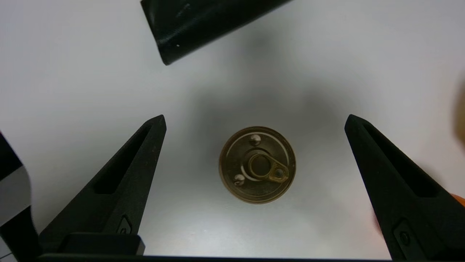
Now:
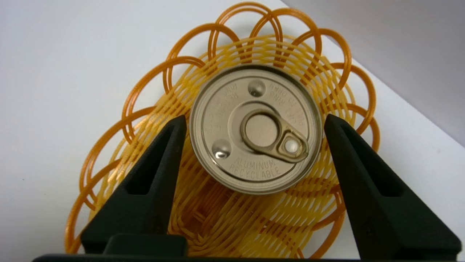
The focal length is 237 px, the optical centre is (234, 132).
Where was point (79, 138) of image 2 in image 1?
[405, 64]
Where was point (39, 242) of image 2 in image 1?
[381, 122]
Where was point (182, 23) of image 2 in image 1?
out of view
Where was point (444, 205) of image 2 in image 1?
out of view
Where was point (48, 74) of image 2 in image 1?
[387, 16]
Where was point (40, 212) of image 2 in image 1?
[383, 105]
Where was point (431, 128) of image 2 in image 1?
out of view
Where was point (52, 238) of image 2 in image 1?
[387, 122]
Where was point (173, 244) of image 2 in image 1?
on the gripper
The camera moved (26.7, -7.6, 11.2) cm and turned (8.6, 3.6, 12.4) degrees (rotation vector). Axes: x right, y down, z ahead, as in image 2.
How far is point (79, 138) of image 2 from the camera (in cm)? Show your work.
In image 1: (405, 64)
Lens distortion: small
Corrected for the turn = (405, 64) rotated by (-8.6, -3.6, -12.4) degrees = (364, 72)
Disparity in x = 364 - 79 = 285 px
Pixels from centre = 364 - 234 = 130 px
Depth = (focal length * move right - pixels from centre * move ahead) / disparity = (237 * 26.7 - 130 * 11.2) / 285 = (6327.9 - 1456) / 285 = 4871.9 / 285 = 17.1 cm
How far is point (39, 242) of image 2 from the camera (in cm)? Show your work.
In image 1: (381, 122)
Lens distortion: small
Corrected for the turn = (381, 122) rotated by (-8.6, -3.6, -12.4) degrees = (359, 128)
Disparity in x = 359 - 39 = 320 px
Pixels from centre = 359 - 234 = 125 px
Depth = (focal length * move right - pixels from centre * move ahead) / disparity = (237 * 26.7 - 125 * 11.2) / 320 = (6327.9 - 1400) / 320 = 4927.9 / 320 = 15.4 cm
